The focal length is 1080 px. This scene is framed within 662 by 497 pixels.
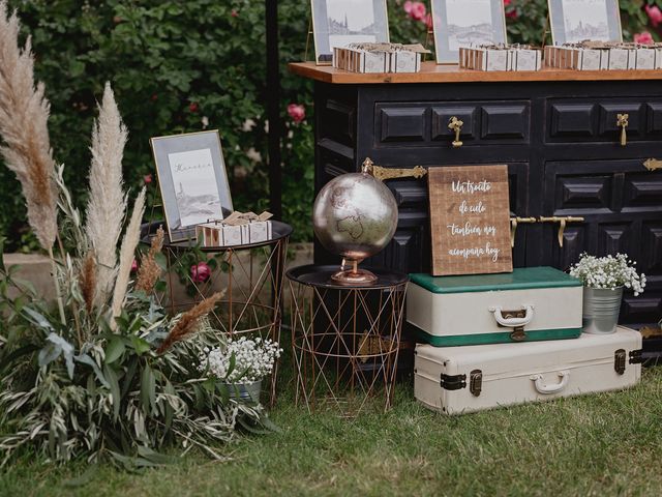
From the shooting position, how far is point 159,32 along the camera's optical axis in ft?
16.3

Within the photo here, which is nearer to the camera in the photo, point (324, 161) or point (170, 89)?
point (324, 161)

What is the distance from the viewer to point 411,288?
158 inches

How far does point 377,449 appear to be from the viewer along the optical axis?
346 centimetres

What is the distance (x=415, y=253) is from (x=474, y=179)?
1.16ft

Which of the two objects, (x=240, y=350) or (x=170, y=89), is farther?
(x=170, y=89)

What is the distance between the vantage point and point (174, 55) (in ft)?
16.9

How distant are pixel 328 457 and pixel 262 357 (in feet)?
1.49

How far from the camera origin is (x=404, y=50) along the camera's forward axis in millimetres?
3918

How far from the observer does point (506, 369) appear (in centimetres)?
385

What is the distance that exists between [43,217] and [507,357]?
169cm

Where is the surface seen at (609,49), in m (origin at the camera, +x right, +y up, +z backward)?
(1.06, 0.76, -4.11)

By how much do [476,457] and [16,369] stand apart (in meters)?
1.52

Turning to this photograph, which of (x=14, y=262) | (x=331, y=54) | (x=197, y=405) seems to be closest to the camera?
(x=197, y=405)

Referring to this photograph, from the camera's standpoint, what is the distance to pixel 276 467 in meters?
3.33

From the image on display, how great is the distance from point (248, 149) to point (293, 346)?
1.68m

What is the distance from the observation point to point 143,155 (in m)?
5.17

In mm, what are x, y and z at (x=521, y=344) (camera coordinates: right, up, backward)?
(694, -348, -3918)

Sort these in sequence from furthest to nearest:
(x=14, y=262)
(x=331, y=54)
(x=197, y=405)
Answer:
(x=14, y=262) > (x=331, y=54) > (x=197, y=405)

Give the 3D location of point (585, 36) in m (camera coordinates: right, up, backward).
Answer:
(1.05, 0.87, -4.43)

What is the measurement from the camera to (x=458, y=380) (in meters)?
3.75

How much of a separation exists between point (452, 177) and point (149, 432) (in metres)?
1.45
